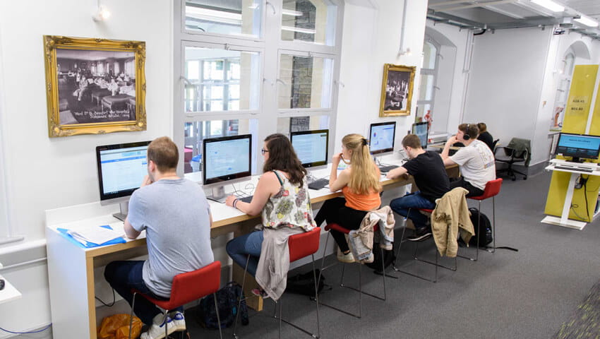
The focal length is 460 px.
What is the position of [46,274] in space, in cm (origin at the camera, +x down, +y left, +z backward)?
(62, 150, -270)

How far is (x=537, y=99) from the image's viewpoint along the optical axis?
27.9 feet

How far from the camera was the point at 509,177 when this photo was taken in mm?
8617

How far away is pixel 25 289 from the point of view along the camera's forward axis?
8.59 ft

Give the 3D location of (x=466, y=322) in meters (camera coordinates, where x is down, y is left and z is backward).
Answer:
(1.11, -1.21, -3.32)

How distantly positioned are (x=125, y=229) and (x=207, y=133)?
4.08 m

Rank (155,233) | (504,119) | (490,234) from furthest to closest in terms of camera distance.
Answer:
1. (504,119)
2. (490,234)
3. (155,233)

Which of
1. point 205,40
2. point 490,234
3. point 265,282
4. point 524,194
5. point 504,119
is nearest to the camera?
point 265,282

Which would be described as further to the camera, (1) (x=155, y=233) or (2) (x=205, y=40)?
(2) (x=205, y=40)

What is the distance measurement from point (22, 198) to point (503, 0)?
232 inches

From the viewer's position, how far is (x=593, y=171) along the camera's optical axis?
5391 millimetres

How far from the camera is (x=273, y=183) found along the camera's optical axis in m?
2.78

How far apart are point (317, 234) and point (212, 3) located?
228 cm

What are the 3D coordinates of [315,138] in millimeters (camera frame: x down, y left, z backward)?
(-277, -140, -4031)

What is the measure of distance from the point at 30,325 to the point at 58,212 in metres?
0.69

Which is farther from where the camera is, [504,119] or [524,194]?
[504,119]

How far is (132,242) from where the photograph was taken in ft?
8.07

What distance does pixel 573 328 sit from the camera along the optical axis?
331 centimetres

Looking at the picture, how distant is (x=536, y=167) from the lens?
9117 millimetres

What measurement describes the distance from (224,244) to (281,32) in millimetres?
1959

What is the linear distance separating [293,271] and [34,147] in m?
2.31

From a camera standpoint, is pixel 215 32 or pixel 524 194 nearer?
pixel 215 32

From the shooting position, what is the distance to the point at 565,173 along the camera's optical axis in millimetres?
6023
